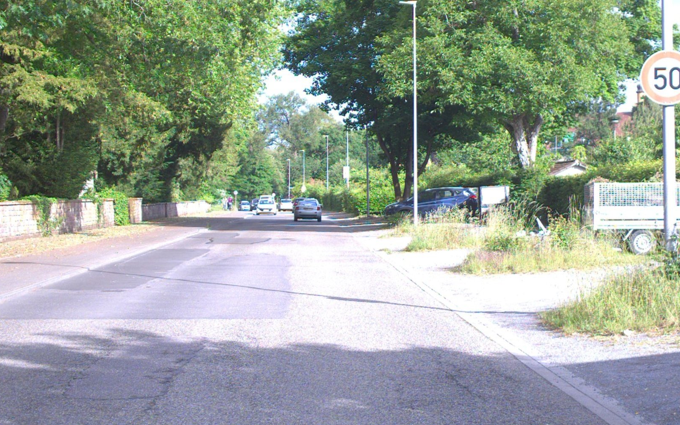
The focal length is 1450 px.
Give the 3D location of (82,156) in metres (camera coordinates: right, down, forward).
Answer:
(-10.16, -2.20, 57.58)

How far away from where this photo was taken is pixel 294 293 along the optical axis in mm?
19996

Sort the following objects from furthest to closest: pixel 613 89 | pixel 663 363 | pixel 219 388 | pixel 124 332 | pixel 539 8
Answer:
pixel 613 89, pixel 539 8, pixel 124 332, pixel 663 363, pixel 219 388

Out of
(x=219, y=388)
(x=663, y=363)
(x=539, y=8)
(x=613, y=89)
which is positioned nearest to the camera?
(x=219, y=388)

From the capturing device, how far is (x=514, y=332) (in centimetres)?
1485

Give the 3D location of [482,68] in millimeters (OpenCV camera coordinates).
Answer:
(5249, -5289, 53491)

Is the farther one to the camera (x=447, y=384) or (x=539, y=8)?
(x=539, y=8)

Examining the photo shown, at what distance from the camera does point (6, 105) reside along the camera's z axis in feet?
156

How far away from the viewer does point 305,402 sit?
9.42m

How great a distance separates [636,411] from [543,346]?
4080mm

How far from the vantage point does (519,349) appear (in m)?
13.1

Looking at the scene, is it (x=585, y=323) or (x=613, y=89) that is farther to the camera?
(x=613, y=89)

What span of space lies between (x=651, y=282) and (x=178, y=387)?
22.5ft

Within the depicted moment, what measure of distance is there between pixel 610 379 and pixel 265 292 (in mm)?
9548

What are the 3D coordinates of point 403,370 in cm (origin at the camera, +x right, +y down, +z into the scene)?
(50, 123, 1135)

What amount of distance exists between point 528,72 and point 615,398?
1748 inches

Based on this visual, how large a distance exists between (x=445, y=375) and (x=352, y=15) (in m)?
59.6

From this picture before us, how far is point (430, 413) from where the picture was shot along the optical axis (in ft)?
30.0

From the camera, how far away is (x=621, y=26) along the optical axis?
53380 mm

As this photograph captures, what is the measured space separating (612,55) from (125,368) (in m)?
47.1

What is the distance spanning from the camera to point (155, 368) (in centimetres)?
1109

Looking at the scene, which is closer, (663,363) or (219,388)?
(219,388)

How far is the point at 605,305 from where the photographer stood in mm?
15118
